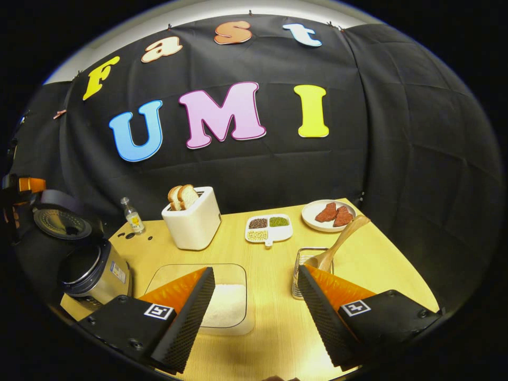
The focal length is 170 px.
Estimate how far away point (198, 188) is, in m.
0.612
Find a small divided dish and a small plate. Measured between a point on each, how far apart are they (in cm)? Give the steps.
Small divided dish: pixel (261, 233), depth ~ 53.2 cm
Small plate: pixel (315, 207), depth ~ 62.6 cm
Offset across the image ~ 23.0 cm
Depth offset = 62.6 - 53.2 = 9.4 cm
Total distance = sqrt(offset across the image**2 + depth offset**2) = sqrt(23.0**2 + 9.4**2) = 24.8 cm
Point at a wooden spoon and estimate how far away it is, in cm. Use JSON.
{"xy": [319, 261], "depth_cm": 27.6}
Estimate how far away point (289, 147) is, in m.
0.724
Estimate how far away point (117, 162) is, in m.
0.622
